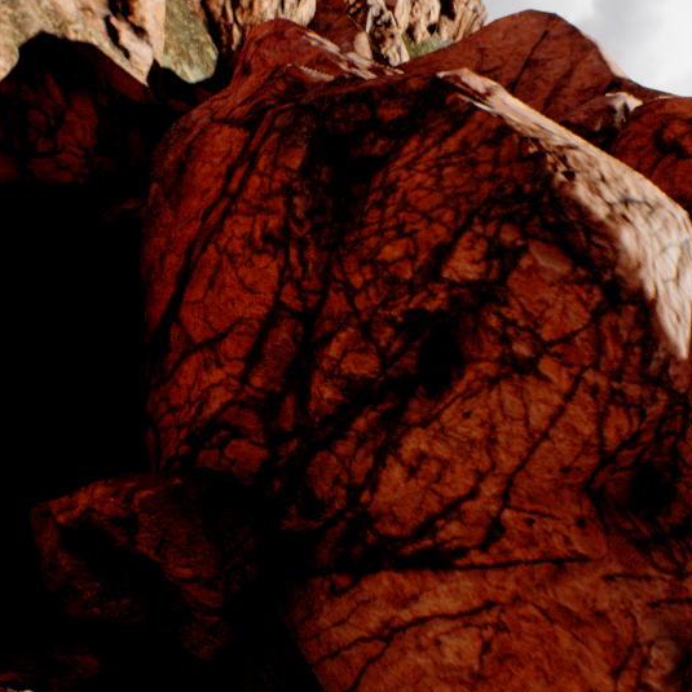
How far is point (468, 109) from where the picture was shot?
8.78 meters

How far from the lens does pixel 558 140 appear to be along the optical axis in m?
9.21

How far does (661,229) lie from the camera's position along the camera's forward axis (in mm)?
8790

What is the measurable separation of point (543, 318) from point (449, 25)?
65.9 meters

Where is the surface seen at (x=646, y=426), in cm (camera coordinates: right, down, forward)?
(566, 149, 825)

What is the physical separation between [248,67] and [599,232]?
13025 millimetres

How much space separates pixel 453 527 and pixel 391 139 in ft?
29.5

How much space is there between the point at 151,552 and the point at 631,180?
42.2 feet

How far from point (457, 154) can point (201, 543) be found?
375 inches

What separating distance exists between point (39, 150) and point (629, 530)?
63.7ft

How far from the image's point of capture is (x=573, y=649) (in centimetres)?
860

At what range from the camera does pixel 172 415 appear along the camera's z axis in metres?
10.5

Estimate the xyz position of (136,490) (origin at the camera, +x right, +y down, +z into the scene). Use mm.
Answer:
(-4259, 2915, 8359)

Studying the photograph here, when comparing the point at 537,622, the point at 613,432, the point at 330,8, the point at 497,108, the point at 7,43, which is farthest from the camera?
the point at 330,8

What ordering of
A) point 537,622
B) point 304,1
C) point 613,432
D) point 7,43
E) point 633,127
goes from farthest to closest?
point 304,1 > point 633,127 > point 7,43 > point 537,622 > point 613,432

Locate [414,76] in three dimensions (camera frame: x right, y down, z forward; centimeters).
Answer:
(166, -660, 985)

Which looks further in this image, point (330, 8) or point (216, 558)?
point (330, 8)

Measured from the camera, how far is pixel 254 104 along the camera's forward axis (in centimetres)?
1132

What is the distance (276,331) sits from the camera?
30.6 feet

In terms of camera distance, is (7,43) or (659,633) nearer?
(659,633)

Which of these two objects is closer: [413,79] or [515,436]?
[515,436]

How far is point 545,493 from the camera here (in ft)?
29.4

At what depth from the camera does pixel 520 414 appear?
8.35 m
